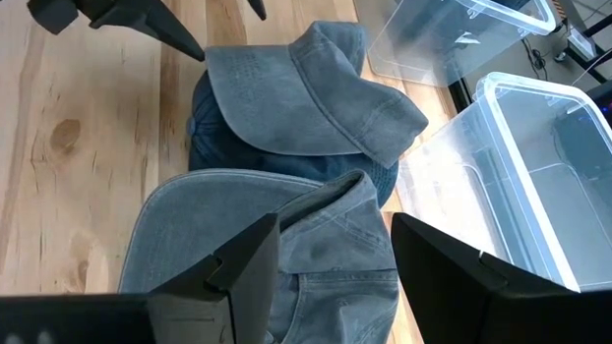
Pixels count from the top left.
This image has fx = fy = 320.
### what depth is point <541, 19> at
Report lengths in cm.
36.7 centimetres

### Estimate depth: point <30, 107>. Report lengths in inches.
9.6 inches

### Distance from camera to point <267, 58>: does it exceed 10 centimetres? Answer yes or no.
Yes

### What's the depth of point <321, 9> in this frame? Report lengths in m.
0.434 metres

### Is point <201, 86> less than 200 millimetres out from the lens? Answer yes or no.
No

